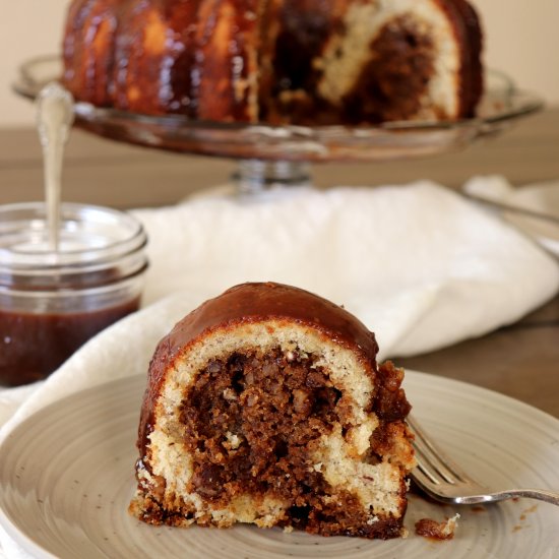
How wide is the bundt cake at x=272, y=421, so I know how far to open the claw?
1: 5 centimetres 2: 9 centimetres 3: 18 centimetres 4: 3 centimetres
2: 9 centimetres
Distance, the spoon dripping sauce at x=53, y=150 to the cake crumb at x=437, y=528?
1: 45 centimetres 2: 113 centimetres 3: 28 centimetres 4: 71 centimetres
3: 28 centimetres
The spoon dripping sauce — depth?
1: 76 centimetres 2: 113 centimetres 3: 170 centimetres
1: 76 centimetres
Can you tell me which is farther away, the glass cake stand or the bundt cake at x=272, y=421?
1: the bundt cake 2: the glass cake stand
2: the glass cake stand
